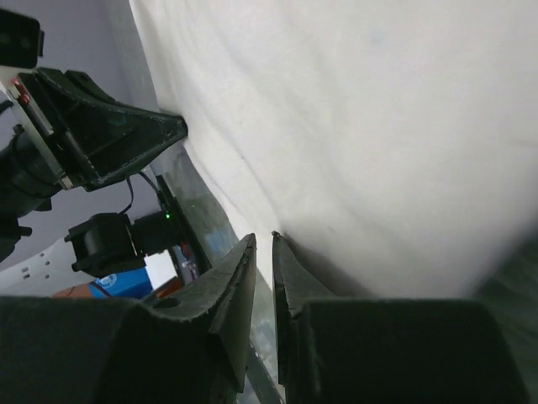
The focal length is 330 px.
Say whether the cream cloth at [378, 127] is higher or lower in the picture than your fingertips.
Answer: higher
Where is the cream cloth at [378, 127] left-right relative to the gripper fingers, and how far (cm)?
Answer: right by 2.9
